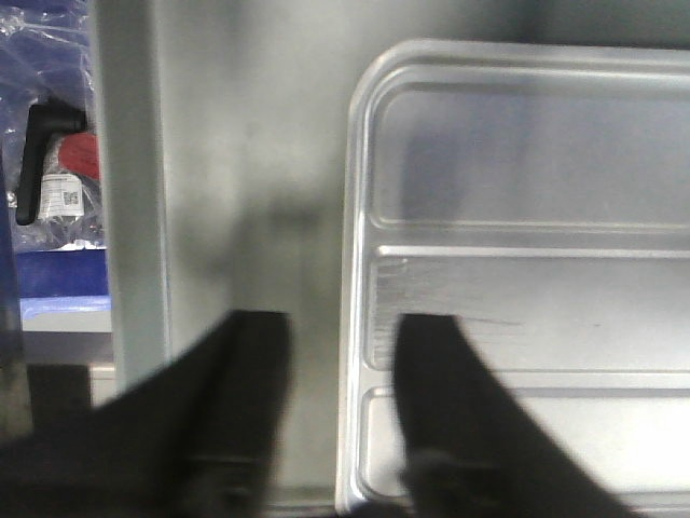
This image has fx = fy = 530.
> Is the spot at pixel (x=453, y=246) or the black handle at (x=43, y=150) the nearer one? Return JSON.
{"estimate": "spot at pixel (x=453, y=246)"}
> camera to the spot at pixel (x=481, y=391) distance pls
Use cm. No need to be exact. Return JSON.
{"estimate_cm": 9}
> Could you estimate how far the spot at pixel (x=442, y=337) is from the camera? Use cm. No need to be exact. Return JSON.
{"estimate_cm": 10}
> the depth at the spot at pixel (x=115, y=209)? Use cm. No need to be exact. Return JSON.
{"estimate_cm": 15}
